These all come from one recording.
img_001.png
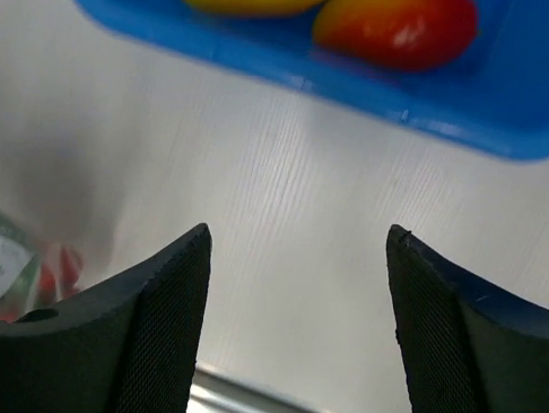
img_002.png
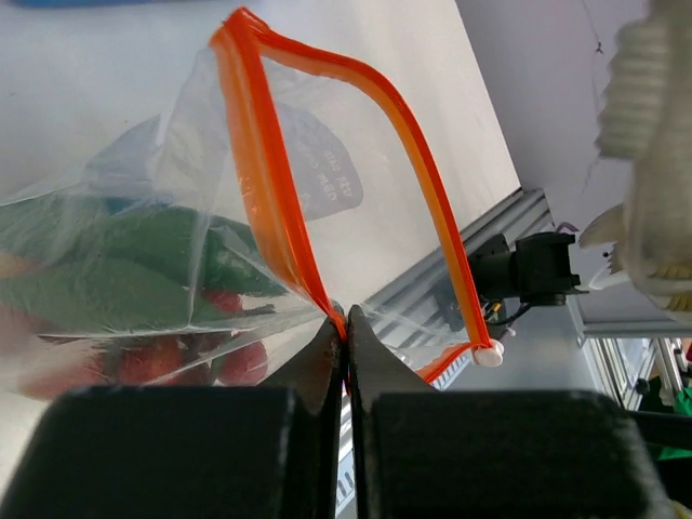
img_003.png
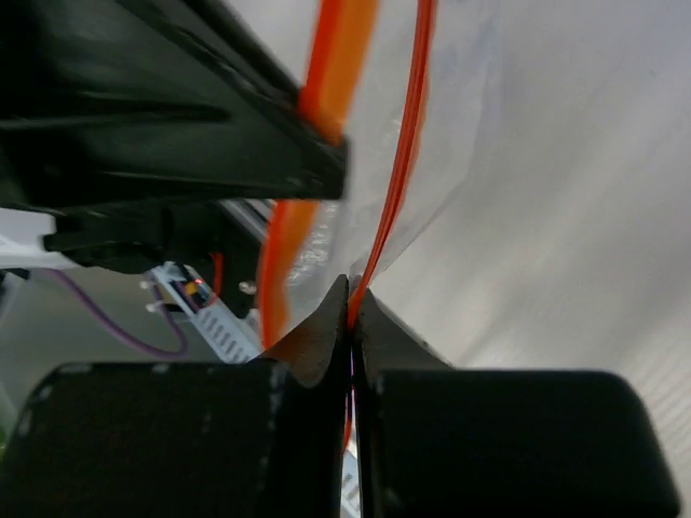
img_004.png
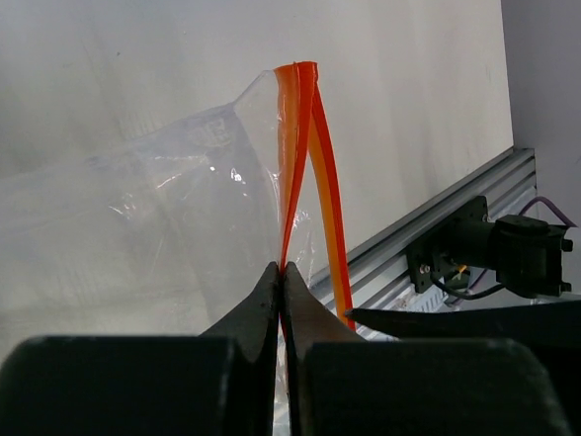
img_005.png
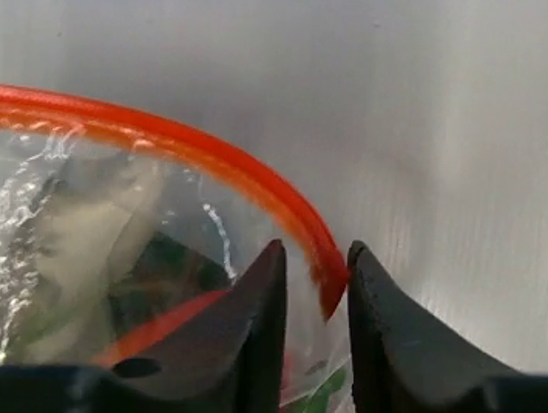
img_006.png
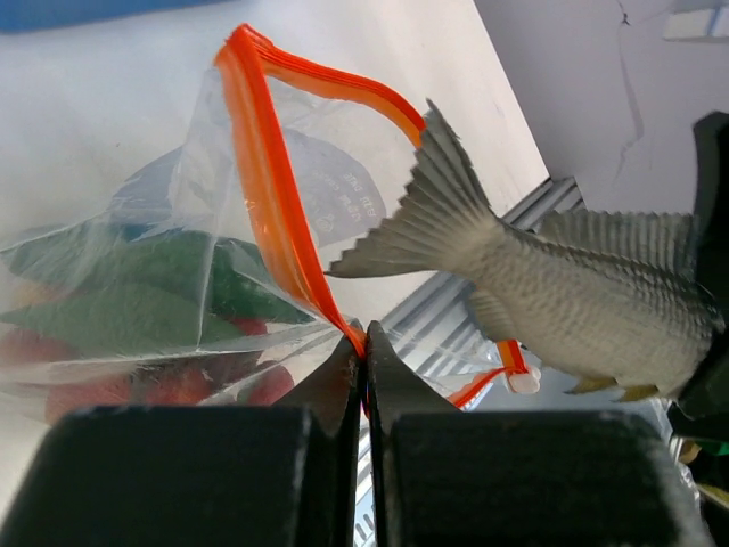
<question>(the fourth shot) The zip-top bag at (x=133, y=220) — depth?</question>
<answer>28.3 cm.</answer>
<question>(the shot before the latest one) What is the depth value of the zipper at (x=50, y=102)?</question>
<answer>21.0 cm.</answer>
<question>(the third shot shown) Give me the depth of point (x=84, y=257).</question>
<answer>31.7 cm.</answer>
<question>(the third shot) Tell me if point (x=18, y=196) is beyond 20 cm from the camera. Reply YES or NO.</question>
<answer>NO.</answer>
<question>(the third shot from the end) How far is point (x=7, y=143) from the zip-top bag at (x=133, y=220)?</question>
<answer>9.1 cm.</answer>
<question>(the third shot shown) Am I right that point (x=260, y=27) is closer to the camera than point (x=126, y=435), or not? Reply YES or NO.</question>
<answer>NO.</answer>
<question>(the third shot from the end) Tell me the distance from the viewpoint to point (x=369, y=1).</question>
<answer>41.6 cm.</answer>
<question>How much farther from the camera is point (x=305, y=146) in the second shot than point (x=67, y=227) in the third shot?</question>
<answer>13.4 cm.</answer>
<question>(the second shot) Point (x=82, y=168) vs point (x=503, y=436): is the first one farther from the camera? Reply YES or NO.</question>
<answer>YES.</answer>
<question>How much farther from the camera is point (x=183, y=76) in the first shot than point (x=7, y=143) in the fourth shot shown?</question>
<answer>15.5 cm.</answer>
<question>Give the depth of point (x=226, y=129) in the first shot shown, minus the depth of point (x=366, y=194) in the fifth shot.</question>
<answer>11.6 cm.</answer>
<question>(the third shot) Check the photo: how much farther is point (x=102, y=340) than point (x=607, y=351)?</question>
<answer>21.7 cm.</answer>
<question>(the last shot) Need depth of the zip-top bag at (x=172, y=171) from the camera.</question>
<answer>33.6 cm.</answer>
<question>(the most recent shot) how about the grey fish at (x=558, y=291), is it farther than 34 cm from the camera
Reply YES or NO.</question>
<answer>NO.</answer>
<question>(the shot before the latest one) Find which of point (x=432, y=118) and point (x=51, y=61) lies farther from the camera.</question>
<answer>Point (x=51, y=61).</answer>
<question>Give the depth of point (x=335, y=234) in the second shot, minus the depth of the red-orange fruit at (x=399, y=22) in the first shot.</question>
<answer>16.3 cm.</answer>
